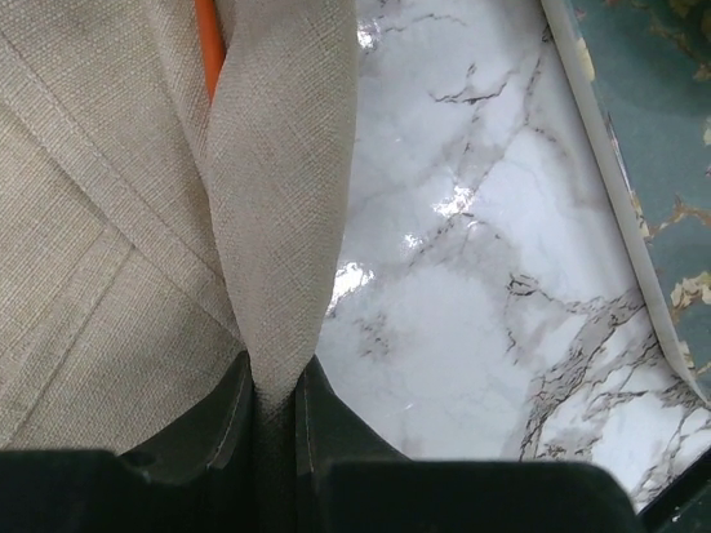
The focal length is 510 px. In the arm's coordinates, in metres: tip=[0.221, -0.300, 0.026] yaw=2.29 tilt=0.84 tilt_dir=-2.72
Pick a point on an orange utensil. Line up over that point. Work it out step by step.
Orange utensil: at (205, 38)
Spot straight below the gripper: (270, 358)
Gap right in the picture ≈ -0.021 m
Gap up in the picture ≈ 0.088 m
Picture right, in the arm's axes = (cos(yaw), sin(yaw)) = (cos(2.29), sin(2.29)) = (-0.659, 0.752)
Picture up, in the arm's axes = (-sin(yaw), cos(yaw)) = (-0.752, -0.659)
Move = gap right × picture right + gap up × picture up = -0.021 × (-0.659, 0.752) + 0.088 × (-0.752, -0.659) = (-0.052, -0.074) m
Goal = tip + move = (0.221, -0.300) + (-0.052, -0.074) = (0.169, -0.374) m
Length of the move = √((-0.052)² + (-0.074)²) = 0.090 m
Lined up already (within 0.02 m)? 0.090 ≥ 0.02, so no
